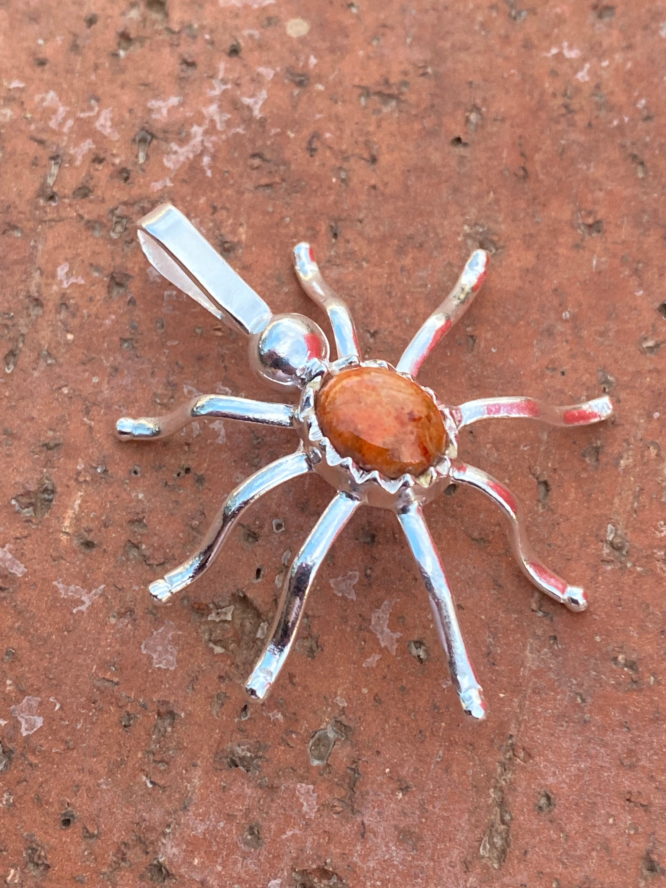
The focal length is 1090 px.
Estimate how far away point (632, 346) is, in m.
0.09
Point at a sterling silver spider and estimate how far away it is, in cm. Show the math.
Position in the image: (344, 434)
Edge pixels: (152, 214), (571, 608)
Size in the image = sqrt((571 - 152)^2 + (608 - 214)^2) = 575 px
Real size: about 4.2 cm
Depth = focal length * real size / size in the image = 1090 * 4.2 / 575 = 8.0 cm
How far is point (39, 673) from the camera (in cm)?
8.1
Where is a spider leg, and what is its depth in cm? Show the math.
Position in the image: (442, 609)
Edge pixels: (410, 504), (478, 717)
Size in the image = sqrt((478 - 410)^2 + (717 - 504)^2) = 224 px
Real size: about 1.6 cm
Depth = focal length * real size / size in the image = 1090 * 1.6 / 224 = 7.8 cm
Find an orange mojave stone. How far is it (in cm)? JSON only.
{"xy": [381, 421], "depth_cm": 7.6}
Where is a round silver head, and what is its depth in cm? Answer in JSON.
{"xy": [289, 351], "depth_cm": 8.1}
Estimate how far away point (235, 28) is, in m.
0.09
